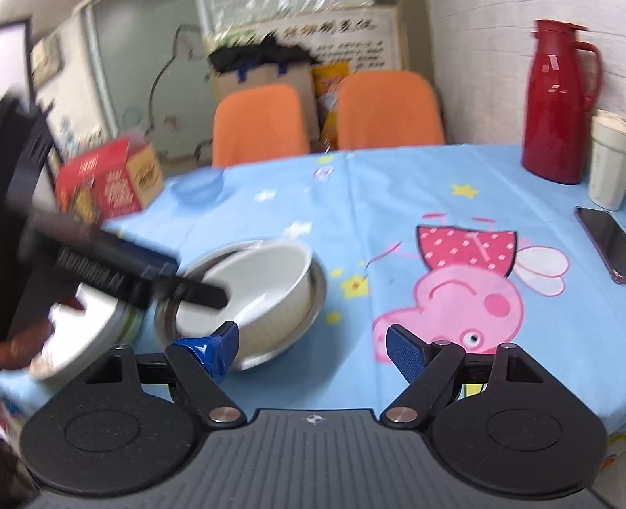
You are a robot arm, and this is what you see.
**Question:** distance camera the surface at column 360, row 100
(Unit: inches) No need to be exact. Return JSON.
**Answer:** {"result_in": 37}

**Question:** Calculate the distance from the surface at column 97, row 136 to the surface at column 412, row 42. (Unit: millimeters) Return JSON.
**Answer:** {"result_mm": 1949}

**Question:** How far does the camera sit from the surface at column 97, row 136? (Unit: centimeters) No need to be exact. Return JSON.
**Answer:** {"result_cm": 151}

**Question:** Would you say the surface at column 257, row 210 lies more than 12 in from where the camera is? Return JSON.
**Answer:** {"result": true}

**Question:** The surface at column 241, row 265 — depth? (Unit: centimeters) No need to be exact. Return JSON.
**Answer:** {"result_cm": 26}

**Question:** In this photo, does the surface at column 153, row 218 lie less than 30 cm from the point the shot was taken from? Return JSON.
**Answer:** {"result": false}

